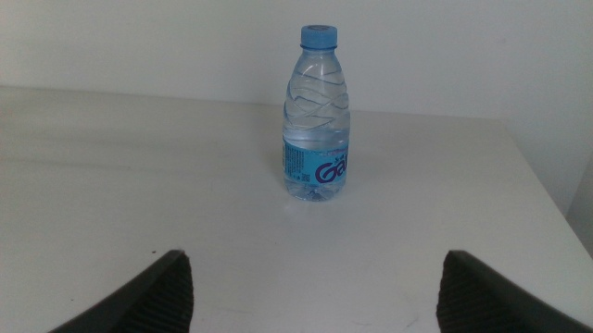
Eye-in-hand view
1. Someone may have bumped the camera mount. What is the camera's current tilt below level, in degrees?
31°.
